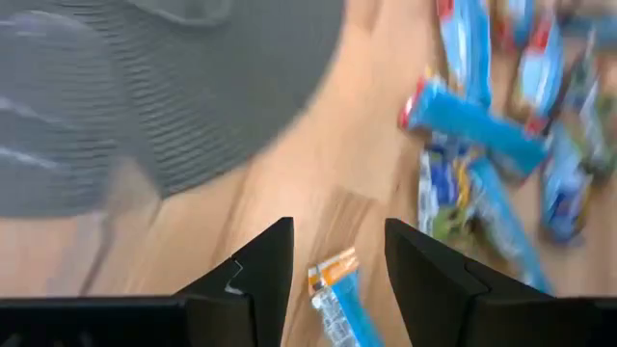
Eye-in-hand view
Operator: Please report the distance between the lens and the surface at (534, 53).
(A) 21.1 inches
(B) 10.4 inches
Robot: B
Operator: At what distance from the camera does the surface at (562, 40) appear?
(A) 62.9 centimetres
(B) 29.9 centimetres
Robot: B
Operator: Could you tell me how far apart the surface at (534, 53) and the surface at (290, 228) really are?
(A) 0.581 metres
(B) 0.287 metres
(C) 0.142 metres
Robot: B
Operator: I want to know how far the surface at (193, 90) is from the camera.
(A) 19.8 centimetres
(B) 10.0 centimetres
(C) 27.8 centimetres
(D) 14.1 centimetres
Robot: A
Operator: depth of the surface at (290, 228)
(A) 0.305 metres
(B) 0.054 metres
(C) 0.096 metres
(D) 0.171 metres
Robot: C
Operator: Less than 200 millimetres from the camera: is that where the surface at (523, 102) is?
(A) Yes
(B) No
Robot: B
